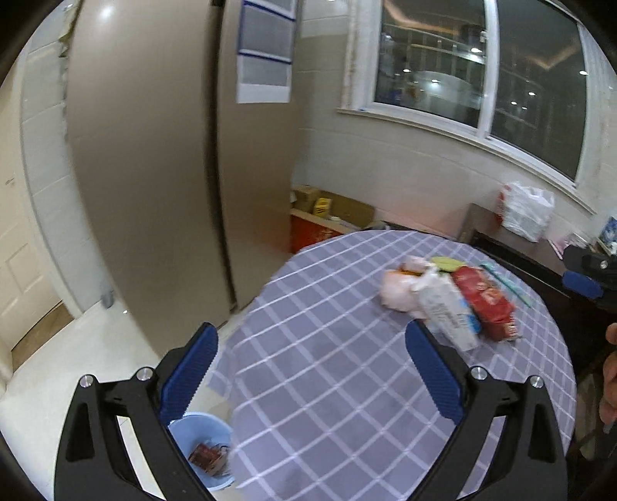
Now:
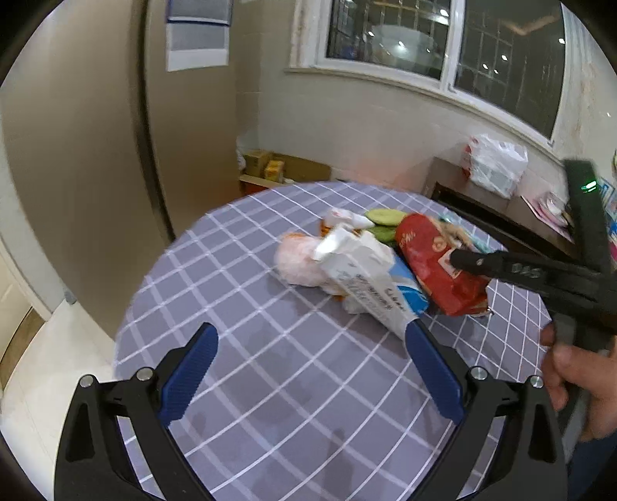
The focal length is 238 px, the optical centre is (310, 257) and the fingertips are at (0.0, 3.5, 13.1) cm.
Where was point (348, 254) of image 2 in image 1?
[437, 289]
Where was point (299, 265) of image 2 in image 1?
[402, 295]
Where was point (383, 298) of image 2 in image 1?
[454, 320]
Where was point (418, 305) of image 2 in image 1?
[474, 328]
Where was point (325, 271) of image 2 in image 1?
[418, 300]
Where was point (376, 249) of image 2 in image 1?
[451, 289]
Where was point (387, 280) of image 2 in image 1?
[458, 308]
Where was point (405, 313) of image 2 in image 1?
[467, 332]
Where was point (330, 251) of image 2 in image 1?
[425, 285]
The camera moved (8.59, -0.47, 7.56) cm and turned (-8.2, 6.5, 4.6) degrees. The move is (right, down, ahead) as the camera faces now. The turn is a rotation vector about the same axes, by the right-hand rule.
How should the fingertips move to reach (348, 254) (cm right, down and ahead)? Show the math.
Same point in image 1: (437, 289)
Lens distortion: too large to triangulate
Estimated depth ≈ 19.5 cm
Right of the camera = (x − centre x) × depth ÷ focal length = (348 − 310) × 19.5 ÷ 238 = 3.1 cm
Down from the camera = (y − centre y) × depth ÷ focal length = (254 − 257) × 19.5 ÷ 238 = -0.2 cm
Offset = (right, down, depth) − fingertips = (3.1, -0.2, 19.5) − (0.0, 3.5, 13.1) = (3.1, -3.7, 6.4) cm
Between the fingers? no
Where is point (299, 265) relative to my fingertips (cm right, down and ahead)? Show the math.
Same point in image 1: (402, 295)
Lens distortion: too large to triangulate
Estimated depth ≈ 21.9 cm
Right of the camera = (x − centre x) × depth ÷ focal length = (299 − 310) × 21.9 ÷ 238 = -1.0 cm
Down from the camera = (y − centre y) × depth ÷ focal length = (265 − 257) × 21.9 ÷ 238 = 0.7 cm
Offset = (right, down, depth) − fingertips = (-1.0, 0.7, 21.9) − (0.0, 3.5, 13.1) = (-1.0, -2.8, 8.8) cm
Between the fingers? no
